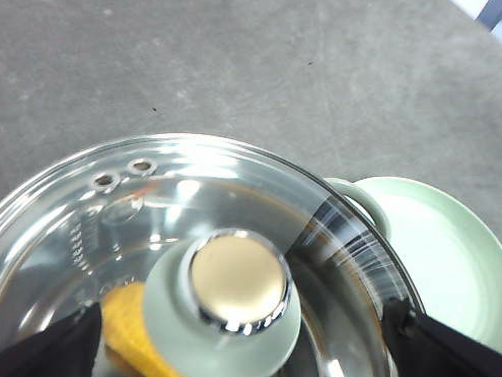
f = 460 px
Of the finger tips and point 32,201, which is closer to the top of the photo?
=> point 32,201
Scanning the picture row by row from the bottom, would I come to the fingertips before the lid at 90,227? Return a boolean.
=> true
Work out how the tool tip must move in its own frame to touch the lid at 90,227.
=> left by 90 millimeters / down by 26 millimeters / forward by 138 millimeters
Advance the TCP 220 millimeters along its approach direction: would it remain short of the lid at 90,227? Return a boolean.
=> false
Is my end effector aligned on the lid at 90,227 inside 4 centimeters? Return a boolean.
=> false
